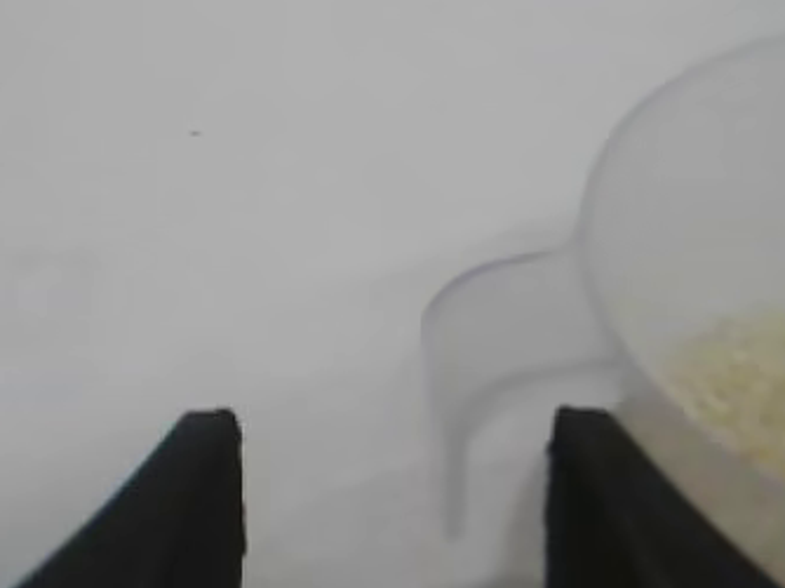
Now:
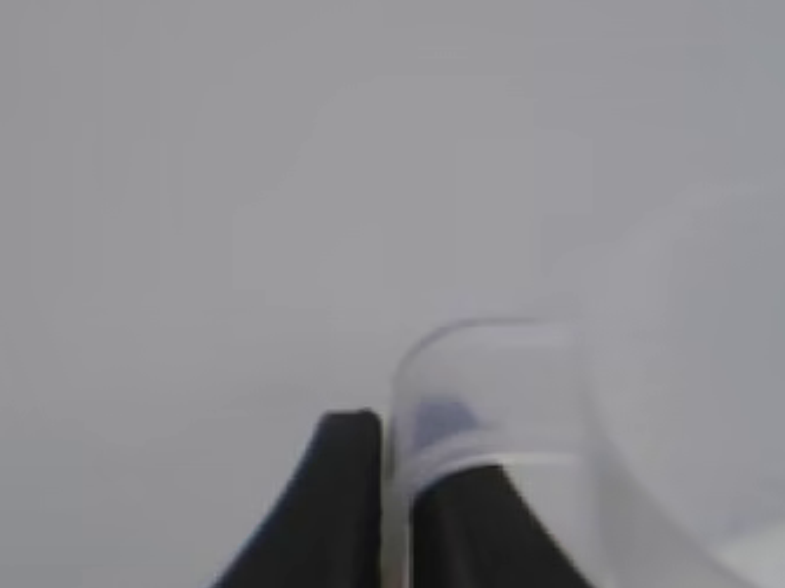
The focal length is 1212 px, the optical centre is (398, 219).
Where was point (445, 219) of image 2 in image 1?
out of view
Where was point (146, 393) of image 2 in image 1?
out of view
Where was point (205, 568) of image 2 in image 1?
out of view
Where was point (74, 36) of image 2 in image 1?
out of view
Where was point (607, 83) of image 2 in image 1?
out of view
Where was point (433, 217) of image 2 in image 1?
out of view
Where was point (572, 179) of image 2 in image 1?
out of view
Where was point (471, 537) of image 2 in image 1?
on the gripper
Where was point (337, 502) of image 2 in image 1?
on the gripper
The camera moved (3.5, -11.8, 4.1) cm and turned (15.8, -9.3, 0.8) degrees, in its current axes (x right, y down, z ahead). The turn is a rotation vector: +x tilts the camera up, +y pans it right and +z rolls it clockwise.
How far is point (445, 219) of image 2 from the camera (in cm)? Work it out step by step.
In image 1: out of view, so can't triangulate
Depth ≈ 33.8 cm
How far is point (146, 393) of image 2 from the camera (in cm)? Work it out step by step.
In image 1: out of view, so can't triangulate
Depth ≈ 33.1 cm
